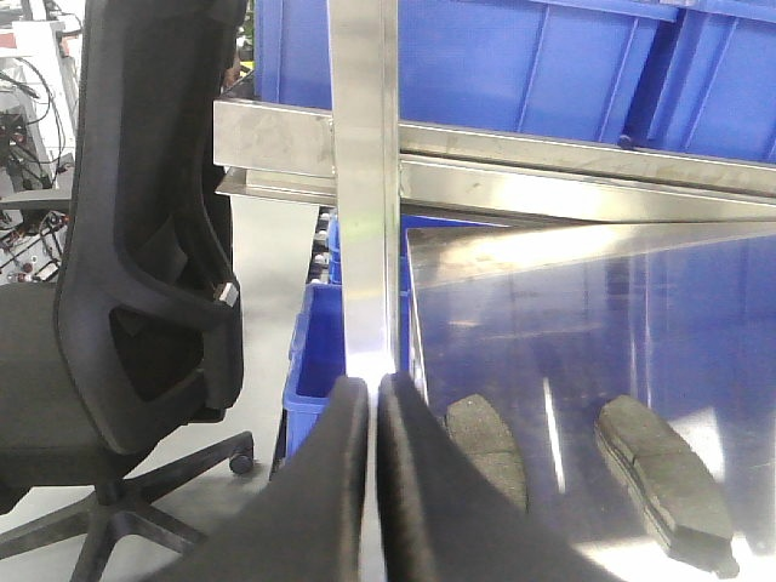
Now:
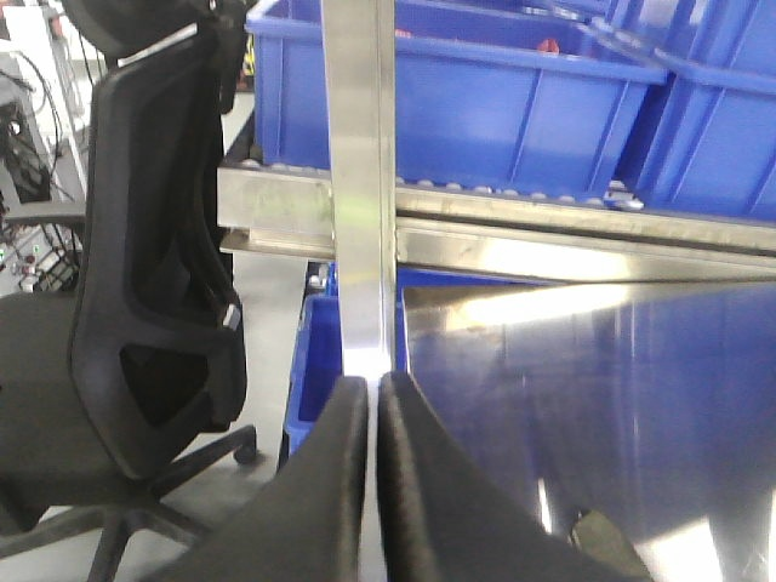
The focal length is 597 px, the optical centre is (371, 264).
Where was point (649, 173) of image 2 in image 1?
[661, 120]
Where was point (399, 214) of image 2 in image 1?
[403, 150]
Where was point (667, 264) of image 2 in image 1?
[685, 203]
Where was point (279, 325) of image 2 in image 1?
[279, 339]
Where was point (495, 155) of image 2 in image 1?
[501, 102]
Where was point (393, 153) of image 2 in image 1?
[396, 73]
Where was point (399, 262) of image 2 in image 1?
[403, 199]
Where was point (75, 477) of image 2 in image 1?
[58, 451]
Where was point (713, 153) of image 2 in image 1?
[727, 93]
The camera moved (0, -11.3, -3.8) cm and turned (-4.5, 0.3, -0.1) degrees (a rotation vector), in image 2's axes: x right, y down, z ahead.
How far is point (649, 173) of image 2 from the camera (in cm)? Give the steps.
In image 1: (661, 120)
Lens distortion: small
Without the rotation = (661, 120) rotated by (4.5, -0.3, 0.1) degrees = (664, 70)
Disparity in y = 70 - 173 = -103 px
Pixels from centre = 70 - 264 = -194 px
Depth = (focal length * move down - pixels from centre * move ahead) / disparity = (597 * (-11.3) - (-194) * (-3.8)) / (-103) = (-6746.1 - 737.2) / (-103) = -7483.3 / (-103) = 72.7 cm
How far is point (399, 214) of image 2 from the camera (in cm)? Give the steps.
In image 1: (403, 150)
Lens distortion: small
Without the rotation = (403, 150) rotated by (4.5, -0.3, 0.1) degrees = (401, 101)
Disparity in y = 101 - 214 = -113 px
Pixels from centre = 101 - 264 = -163 px
Depth = (focal length * move down - pixels from centre * move ahead) / disparity = (597 * (-11.3) - (-163) * (-3.8)) / (-113) = (-6746.1 - 619.4) / (-113) = -7365.5 / (-113) = 65.2 cm
